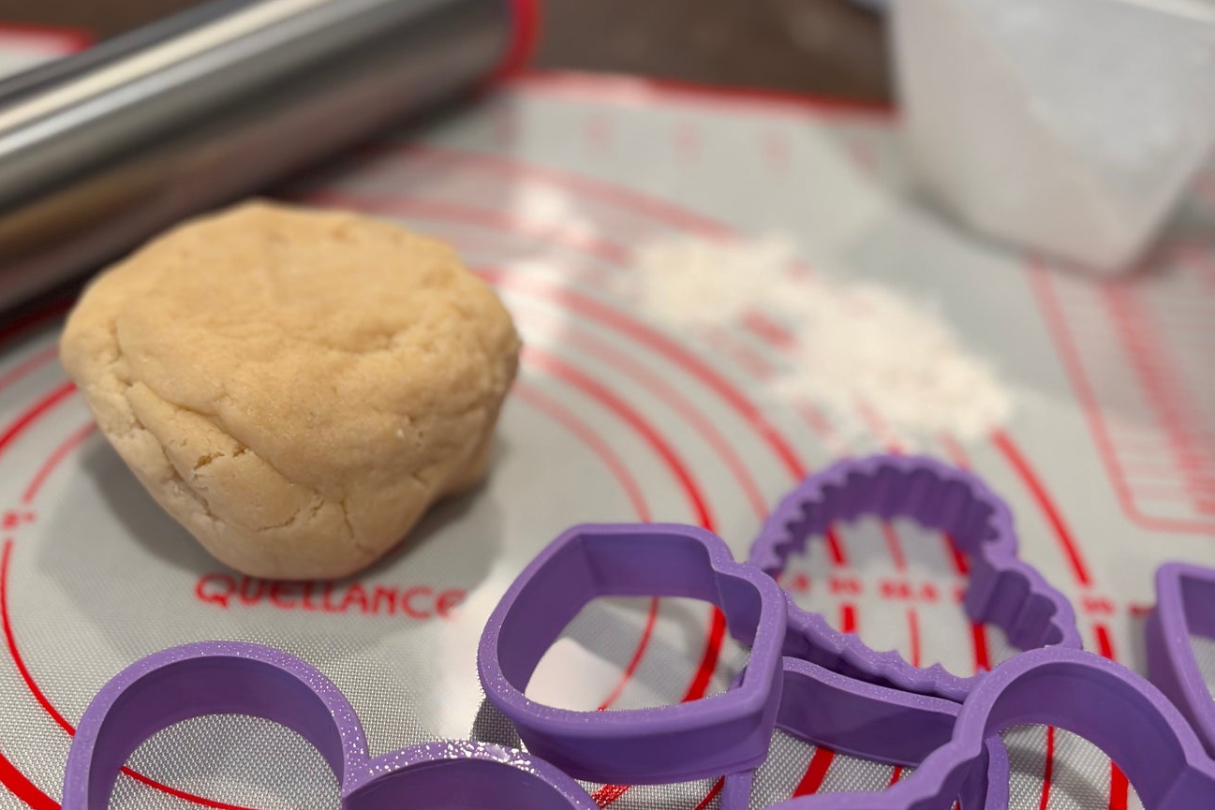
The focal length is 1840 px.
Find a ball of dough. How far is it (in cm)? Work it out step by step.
Position in the image: (295, 380)
Opposite edges: (60, 351), (497, 405)
Size in pixels = √((497 - 60)² + (405 - 351)²) = 440 px
Physical size ≈ 7.7 cm
Distance = focal length · physical size / size in pixels = 1840 · 7.7 / 440 = 32.2 cm
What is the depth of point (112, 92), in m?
0.375
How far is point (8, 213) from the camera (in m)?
0.356
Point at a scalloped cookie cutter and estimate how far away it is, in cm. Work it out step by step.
Position in the image: (934, 512)
Opposite edges: (768, 516), (1074, 624)
Size in pixels = √((1074 - 768)² + (624 - 516)²) = 324 px
Physical size ≈ 6.0 cm
Distance = focal length · physical size / size in pixels = 1840 · 6.0 / 324 = 34.1 cm
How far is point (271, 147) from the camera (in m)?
0.403
